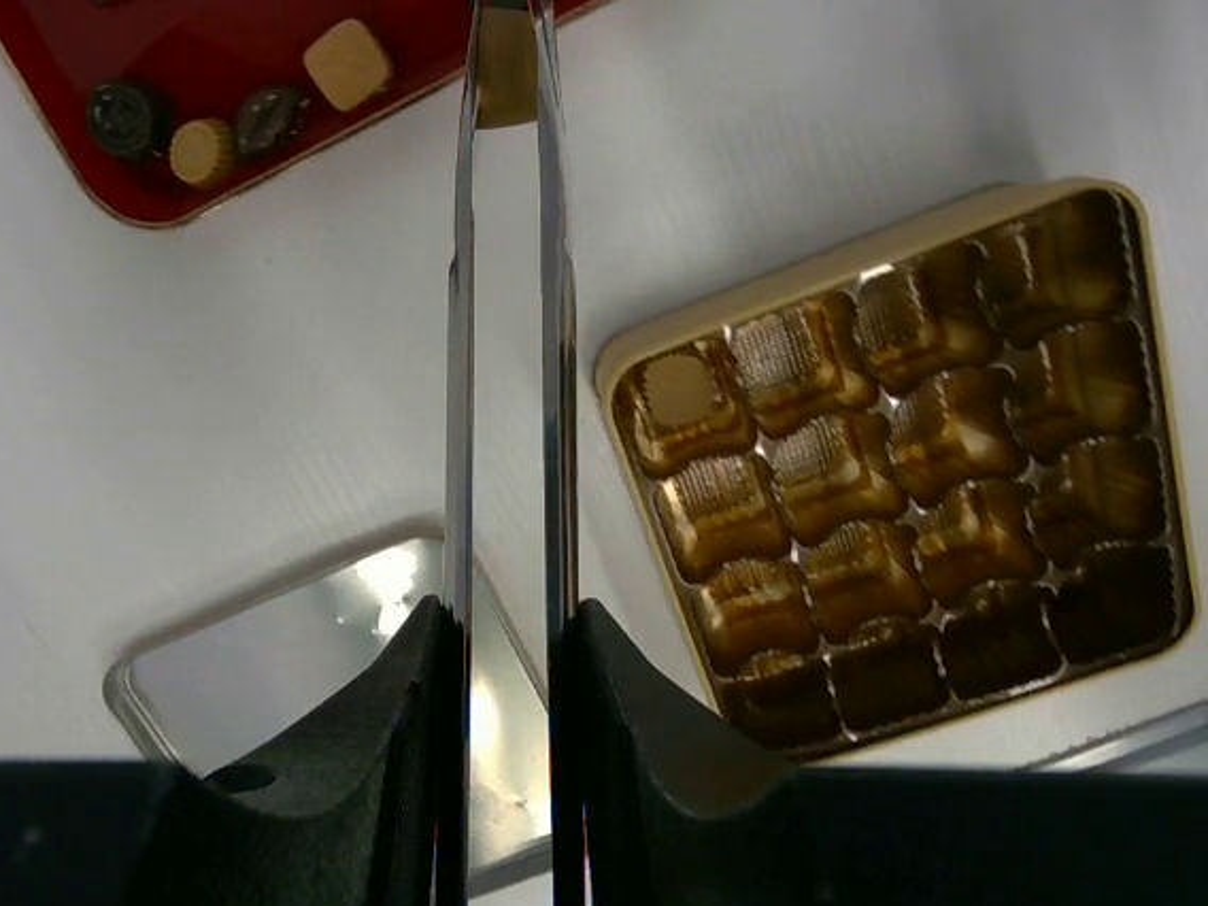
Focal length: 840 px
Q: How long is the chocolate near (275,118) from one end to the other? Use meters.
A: Approximately 0.03 meters.
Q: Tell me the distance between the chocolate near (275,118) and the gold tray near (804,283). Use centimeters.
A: Approximately 19 centimeters.
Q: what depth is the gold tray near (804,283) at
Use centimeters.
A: Approximately 28 centimeters.
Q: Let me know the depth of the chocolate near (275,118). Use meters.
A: Approximately 0.29 meters.
